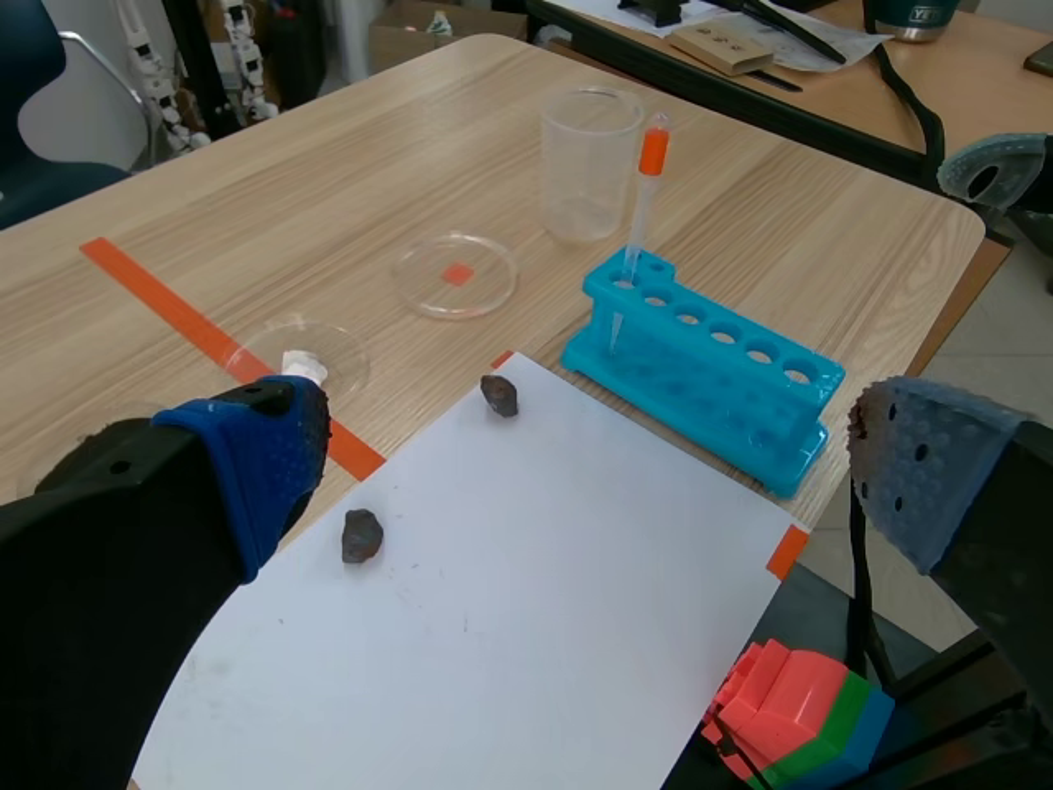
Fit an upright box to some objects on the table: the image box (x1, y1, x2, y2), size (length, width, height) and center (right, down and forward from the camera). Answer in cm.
1. blue test tube rack: [561, 250, 844, 497], [15.7, 6.6, 7.3], [10.6, -1.9, 38.3] cm

